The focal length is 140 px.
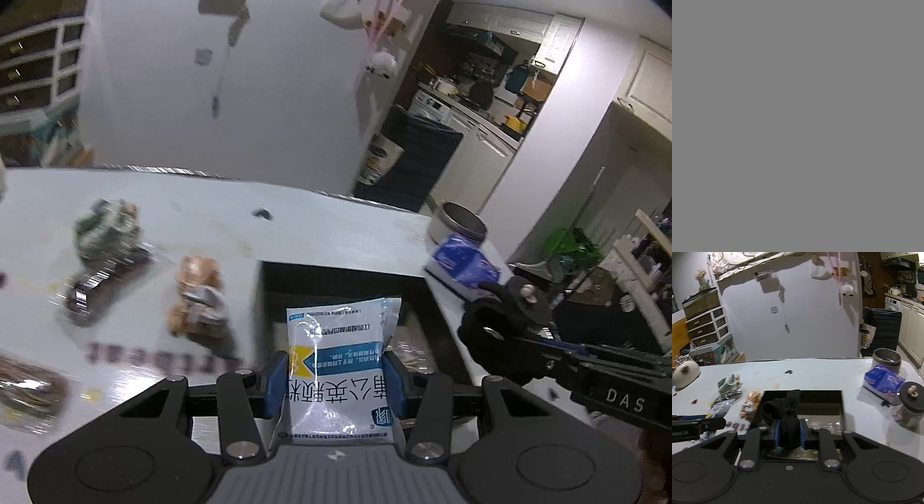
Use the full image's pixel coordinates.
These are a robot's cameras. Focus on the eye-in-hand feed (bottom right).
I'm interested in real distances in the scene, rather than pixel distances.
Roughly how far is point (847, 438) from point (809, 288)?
3.636 ft

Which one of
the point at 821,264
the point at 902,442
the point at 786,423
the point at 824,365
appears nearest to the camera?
the point at 786,423

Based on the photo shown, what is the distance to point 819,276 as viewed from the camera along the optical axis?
33.46 inches

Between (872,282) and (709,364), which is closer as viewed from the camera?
(709,364)

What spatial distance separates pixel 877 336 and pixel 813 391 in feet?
3.50

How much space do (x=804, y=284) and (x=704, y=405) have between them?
3.314 ft

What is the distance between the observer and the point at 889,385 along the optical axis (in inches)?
13.63

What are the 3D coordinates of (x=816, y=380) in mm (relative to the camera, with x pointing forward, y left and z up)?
(489, -62, -9)

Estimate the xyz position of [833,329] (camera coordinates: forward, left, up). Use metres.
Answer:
(1.101, -0.291, 0.392)

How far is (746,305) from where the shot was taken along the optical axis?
1.07m

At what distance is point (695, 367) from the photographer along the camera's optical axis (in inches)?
24.56

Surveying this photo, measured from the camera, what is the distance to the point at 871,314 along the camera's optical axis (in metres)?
0.99

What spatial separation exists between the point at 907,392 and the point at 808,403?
0.26 metres

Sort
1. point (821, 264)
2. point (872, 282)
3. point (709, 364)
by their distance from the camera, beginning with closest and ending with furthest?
point (821, 264)
point (709, 364)
point (872, 282)

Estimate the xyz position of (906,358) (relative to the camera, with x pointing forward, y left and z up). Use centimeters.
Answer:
(180.3, -172.3, 34.0)

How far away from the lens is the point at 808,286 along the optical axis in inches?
36.16

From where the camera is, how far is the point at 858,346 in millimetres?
1159

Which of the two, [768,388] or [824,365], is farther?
[824,365]

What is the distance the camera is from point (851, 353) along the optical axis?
1203mm

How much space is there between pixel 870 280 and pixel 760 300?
2611 millimetres

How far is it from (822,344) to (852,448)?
1189 mm

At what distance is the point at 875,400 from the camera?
0.38m
